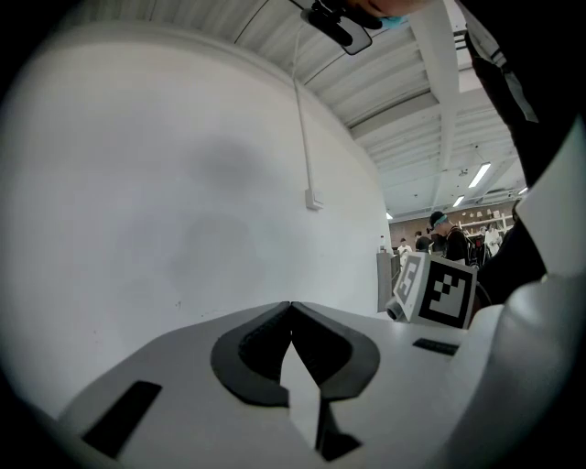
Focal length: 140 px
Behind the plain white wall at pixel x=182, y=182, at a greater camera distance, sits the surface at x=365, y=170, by 1.2 meters.
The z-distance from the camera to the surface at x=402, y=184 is 2.7 meters.
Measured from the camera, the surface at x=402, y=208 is 4.4 meters away.
